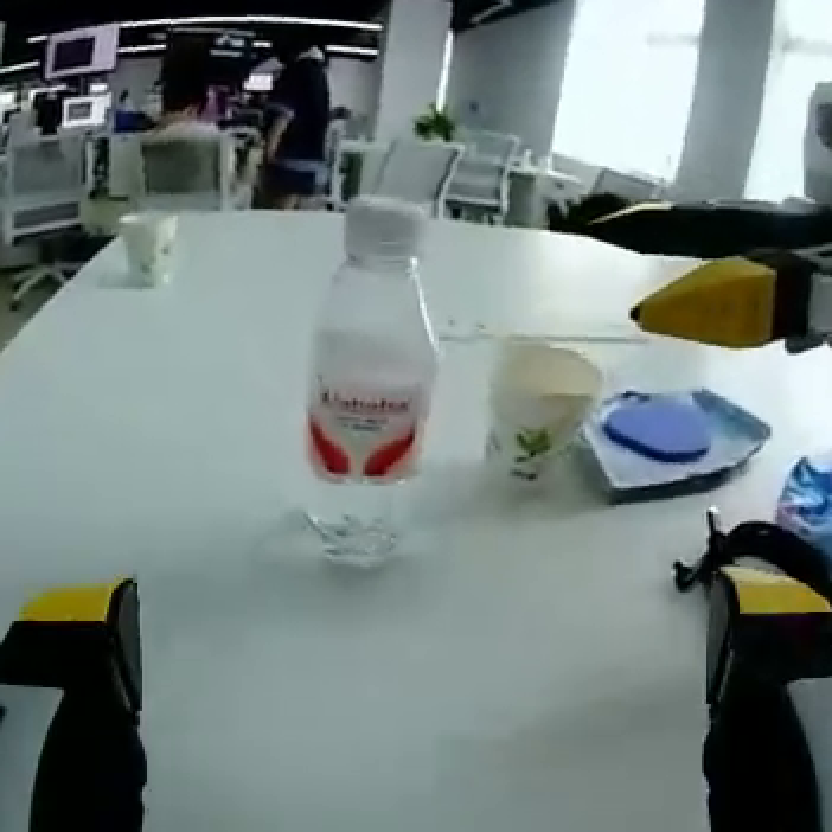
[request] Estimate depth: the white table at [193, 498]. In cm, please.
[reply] 27.1
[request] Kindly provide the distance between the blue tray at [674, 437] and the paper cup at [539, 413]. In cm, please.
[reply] 16.6
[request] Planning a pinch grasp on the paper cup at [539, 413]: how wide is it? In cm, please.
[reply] 5.6
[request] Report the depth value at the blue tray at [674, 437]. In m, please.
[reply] 0.366
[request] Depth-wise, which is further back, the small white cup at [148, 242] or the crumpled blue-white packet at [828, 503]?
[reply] small white cup
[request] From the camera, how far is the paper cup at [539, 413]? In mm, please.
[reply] 284
